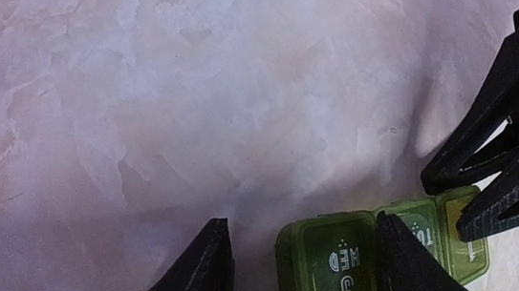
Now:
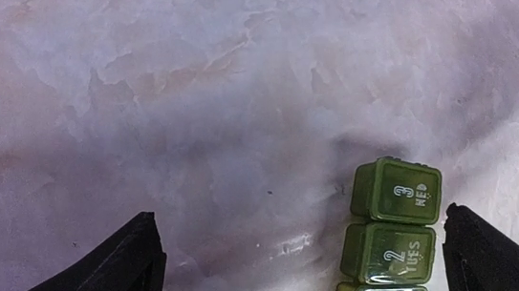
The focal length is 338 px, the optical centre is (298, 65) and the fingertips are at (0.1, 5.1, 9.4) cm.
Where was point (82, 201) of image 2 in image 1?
out of view
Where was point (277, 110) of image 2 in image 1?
[79, 247]
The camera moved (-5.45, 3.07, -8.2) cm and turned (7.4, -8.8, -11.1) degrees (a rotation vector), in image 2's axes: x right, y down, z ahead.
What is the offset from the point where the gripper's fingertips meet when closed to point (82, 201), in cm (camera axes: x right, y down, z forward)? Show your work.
Match in image 1: out of view, so can't triangulate
Depth: about 11.2 cm
Right of the camera: about -8.9 cm
Down from the camera: about 5.6 cm
From the fingertips = (right, down, depth) - fingertips = (-8.9, 5.6, 11.2) - (0.1, 5.1, 9.4) = (-9.0, 0.5, 1.8) cm
Would closing now pinch that exact spot? no
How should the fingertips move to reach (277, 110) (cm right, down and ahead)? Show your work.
Match in image 1: (79, 247)
Lens distortion: too large to triangulate
Depth: about 16.2 cm
Right of the camera = (x - centre x) * depth / focal length = (277 - 298) * 16.2 / 338 = -1.0 cm
Down from the camera = (y - centre y) * depth / focal length = (110 - 65) * 16.2 / 338 = 2.2 cm
From the fingertips = (right, down, depth) - fingertips = (-1.0, 2.2, 16.2) - (0.1, 5.1, 9.4) = (-1.1, -2.9, 6.8) cm
Would closing now pinch that exact spot? no
